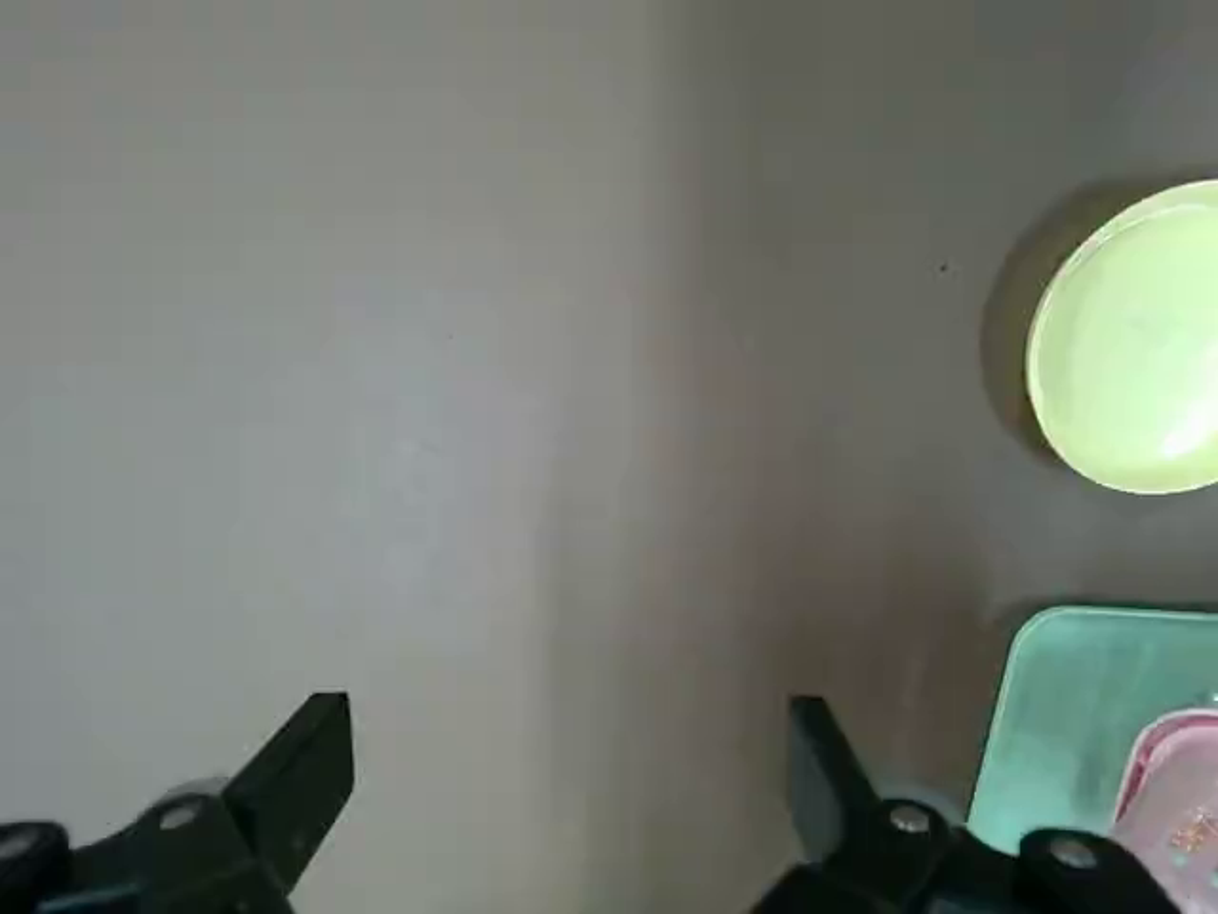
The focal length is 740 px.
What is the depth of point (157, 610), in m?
0.504
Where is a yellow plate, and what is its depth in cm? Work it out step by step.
Location: (1123, 341)
Endpoints: (1121, 214), (1121, 490)
Size in pixels = 490 - 214 = 276 px
Actual size ~ 17.0 cm
Depth = focal length * actual size / size in pixels = 740 * 17.0 / 276 = 45.6 cm
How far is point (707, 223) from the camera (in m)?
0.436
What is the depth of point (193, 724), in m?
0.529
